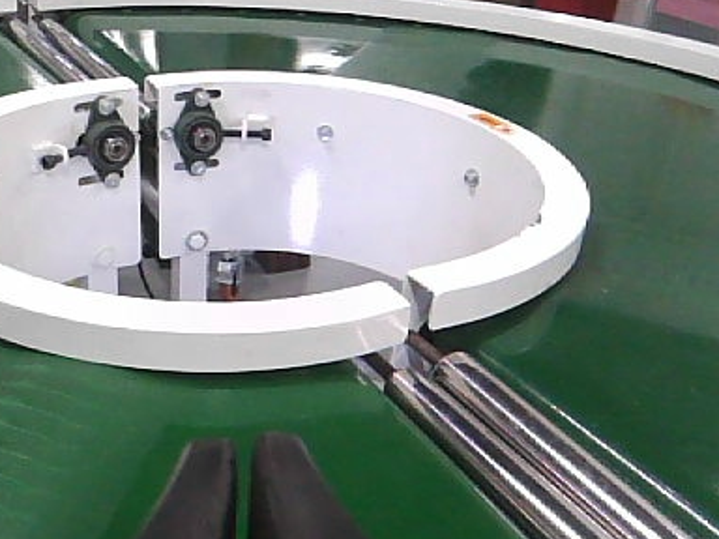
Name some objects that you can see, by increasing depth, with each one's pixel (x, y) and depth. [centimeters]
black valve: [107, 143], 103.6 cm
black valve: [197, 133], 109.1 cm
metal rail: [75, 49], 132.0 cm
metal rail: [27, 36], 136.8 cm

